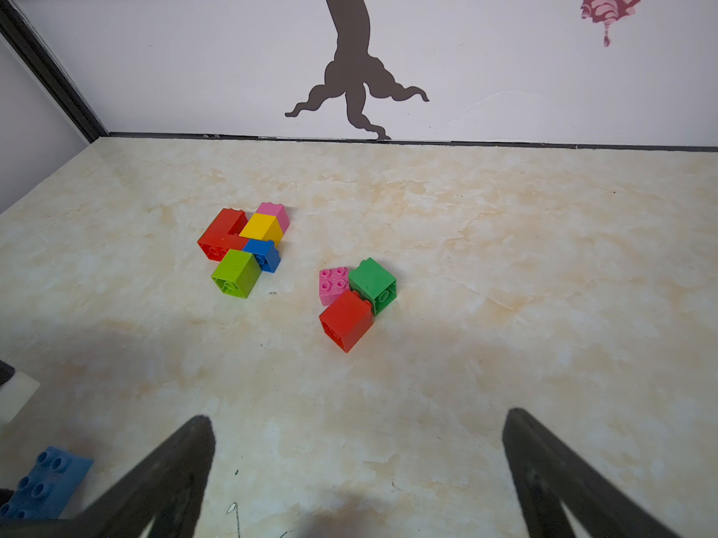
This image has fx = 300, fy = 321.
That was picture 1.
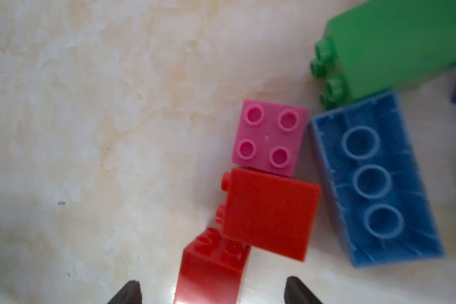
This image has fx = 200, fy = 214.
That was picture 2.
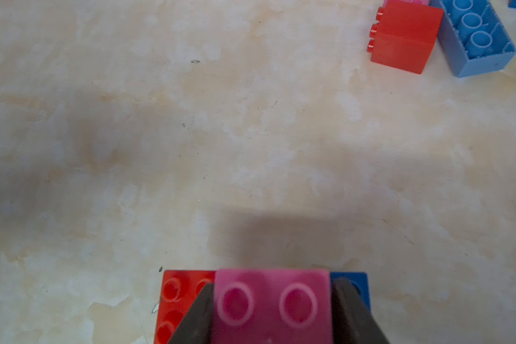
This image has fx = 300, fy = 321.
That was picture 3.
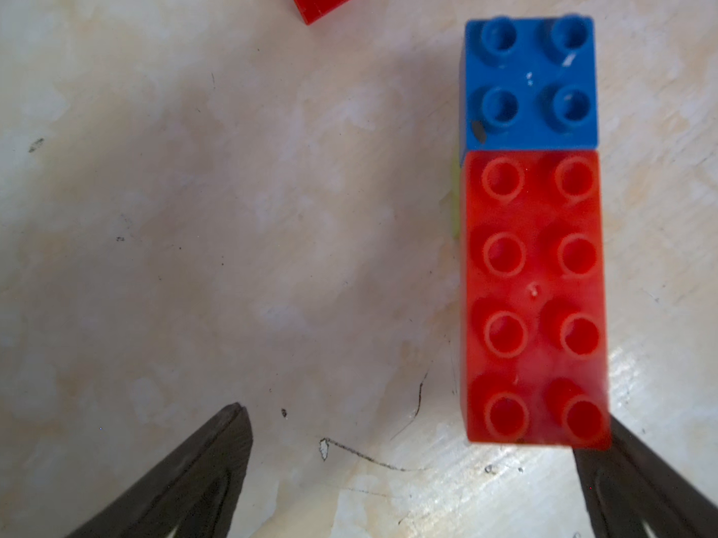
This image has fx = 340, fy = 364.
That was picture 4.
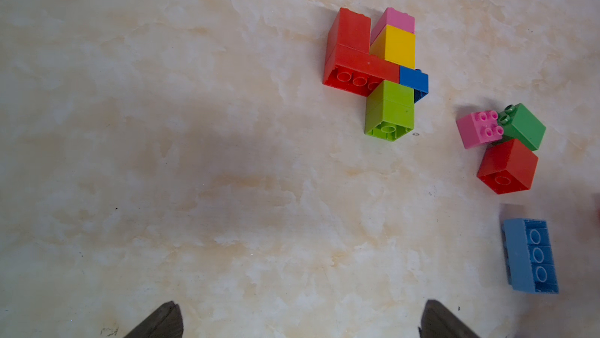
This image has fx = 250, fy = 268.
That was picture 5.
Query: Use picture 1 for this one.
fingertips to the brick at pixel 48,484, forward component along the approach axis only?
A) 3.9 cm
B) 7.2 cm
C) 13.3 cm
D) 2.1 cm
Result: B
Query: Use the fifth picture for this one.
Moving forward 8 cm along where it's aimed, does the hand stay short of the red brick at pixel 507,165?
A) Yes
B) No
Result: A
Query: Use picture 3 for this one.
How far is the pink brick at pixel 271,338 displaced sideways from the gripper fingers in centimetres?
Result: 0.2 cm left
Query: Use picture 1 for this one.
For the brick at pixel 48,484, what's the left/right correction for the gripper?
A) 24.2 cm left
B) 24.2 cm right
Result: A
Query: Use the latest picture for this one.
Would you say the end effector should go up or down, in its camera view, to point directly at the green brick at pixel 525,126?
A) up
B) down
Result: A
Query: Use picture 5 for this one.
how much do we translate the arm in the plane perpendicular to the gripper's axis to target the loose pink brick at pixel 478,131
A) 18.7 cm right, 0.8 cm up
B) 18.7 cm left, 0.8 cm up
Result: A
